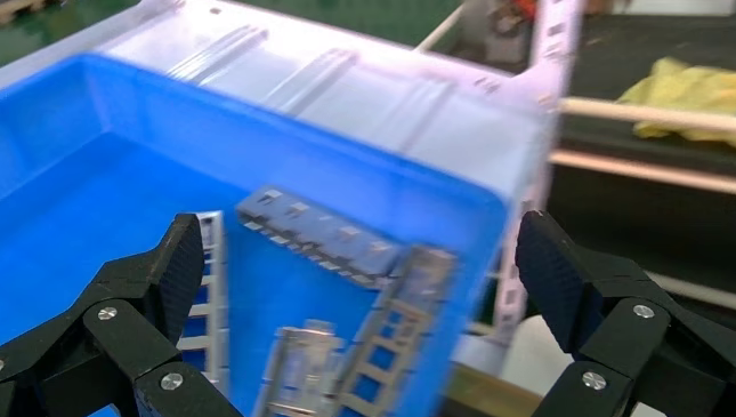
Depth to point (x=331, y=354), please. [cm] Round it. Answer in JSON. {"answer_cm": 26}
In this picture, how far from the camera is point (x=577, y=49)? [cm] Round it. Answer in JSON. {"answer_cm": 120}
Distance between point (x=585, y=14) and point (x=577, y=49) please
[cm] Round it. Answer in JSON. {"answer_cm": 20}
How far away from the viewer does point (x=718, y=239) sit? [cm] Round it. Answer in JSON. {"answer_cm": 121}
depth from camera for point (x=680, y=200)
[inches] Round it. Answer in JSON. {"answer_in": 51}
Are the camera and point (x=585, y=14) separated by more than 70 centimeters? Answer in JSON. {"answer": true}
